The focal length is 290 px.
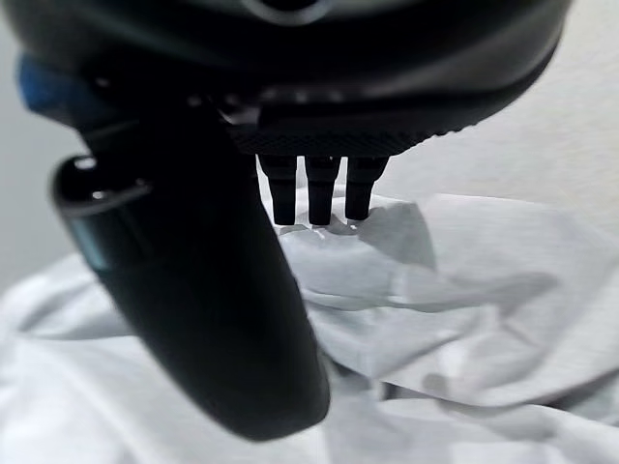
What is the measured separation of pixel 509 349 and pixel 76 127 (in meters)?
0.189

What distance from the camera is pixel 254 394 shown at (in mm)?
63

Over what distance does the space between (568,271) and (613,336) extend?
0.034 metres

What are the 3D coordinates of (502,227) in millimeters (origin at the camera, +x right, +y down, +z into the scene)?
(103, -8, 155)

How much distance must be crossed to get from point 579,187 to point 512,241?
0.088m

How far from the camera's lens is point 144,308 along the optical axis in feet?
0.163

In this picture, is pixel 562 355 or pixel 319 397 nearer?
pixel 319 397

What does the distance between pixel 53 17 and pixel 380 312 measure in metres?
0.166

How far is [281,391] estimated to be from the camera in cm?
6.6

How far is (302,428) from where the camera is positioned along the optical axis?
76mm

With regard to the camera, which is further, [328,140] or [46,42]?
[328,140]

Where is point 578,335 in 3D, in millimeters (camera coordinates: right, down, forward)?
(129, 45, 139)

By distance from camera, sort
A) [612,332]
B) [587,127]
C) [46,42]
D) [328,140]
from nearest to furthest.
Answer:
[46,42] < [328,140] < [612,332] < [587,127]

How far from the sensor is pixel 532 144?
0.197 m

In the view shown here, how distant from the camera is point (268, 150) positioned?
6.3cm

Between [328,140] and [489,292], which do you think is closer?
[328,140]

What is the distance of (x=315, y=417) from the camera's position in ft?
0.251

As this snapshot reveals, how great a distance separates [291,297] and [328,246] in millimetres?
93

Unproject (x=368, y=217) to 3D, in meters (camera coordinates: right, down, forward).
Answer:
(0.032, -0.013, 0.157)

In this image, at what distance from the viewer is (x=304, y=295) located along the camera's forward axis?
170mm

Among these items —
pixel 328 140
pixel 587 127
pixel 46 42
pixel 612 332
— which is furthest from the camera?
pixel 587 127

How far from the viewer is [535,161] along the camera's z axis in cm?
19.7

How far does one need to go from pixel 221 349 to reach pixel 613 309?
0.177 m
